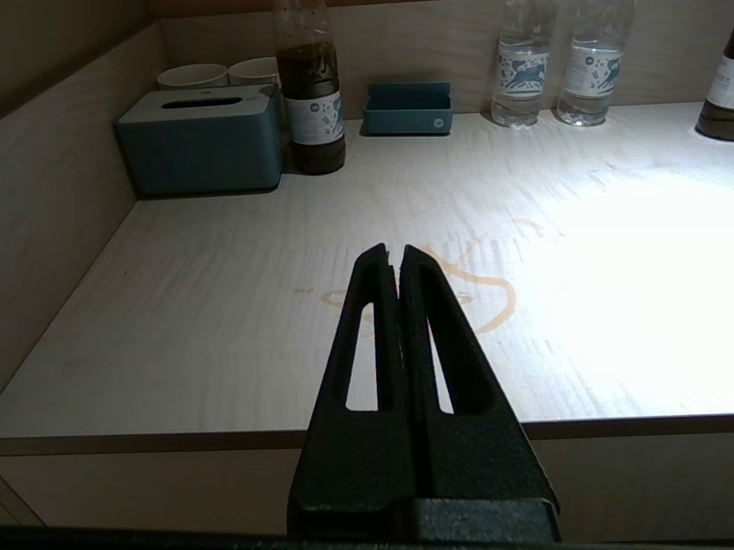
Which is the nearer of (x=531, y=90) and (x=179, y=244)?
(x=179, y=244)

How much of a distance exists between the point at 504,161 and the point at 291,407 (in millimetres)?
410

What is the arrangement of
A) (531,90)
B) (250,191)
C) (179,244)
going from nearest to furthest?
(179,244) < (250,191) < (531,90)

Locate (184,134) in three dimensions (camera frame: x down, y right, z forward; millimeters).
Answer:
(-146, -190, 514)

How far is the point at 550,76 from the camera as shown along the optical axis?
0.68 m

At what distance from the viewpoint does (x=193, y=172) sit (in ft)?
1.77

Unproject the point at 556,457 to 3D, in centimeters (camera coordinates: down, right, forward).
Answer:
(12.2, 12.6, 33.2)

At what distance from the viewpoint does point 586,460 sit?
0.34m

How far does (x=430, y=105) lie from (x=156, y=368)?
497 mm

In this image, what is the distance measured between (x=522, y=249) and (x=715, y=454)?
20.8 centimetres

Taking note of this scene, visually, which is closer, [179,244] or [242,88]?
[179,244]

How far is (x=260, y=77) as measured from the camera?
62.3 cm

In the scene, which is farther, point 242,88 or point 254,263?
point 242,88

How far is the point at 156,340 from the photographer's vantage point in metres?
0.38

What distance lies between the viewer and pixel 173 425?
32.1cm

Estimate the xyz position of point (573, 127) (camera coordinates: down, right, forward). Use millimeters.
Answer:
(-197, 276, 675)

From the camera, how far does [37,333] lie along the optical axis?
386 millimetres

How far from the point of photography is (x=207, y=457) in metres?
0.33

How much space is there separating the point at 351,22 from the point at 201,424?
54.3cm

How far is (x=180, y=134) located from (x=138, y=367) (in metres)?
0.26

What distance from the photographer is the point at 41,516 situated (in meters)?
0.37

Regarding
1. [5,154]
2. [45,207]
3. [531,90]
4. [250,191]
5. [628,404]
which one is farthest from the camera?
[531,90]

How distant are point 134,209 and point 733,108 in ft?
2.29
